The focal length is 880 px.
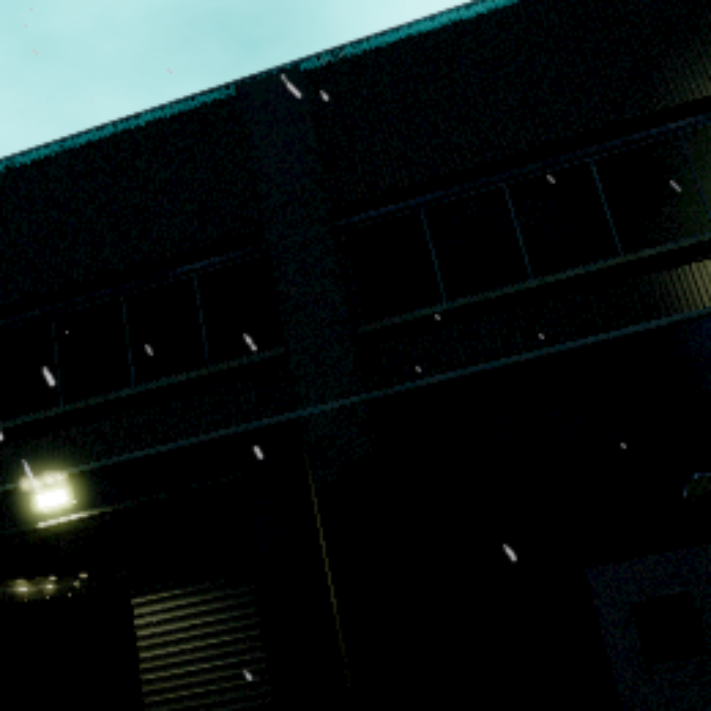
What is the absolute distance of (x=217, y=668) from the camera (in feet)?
38.0

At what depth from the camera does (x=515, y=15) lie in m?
12.0

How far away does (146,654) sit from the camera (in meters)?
11.8

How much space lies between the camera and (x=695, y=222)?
11.0 meters

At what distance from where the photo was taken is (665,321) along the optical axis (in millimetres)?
10509

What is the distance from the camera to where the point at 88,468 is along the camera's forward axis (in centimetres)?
1192

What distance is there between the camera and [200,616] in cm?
1175
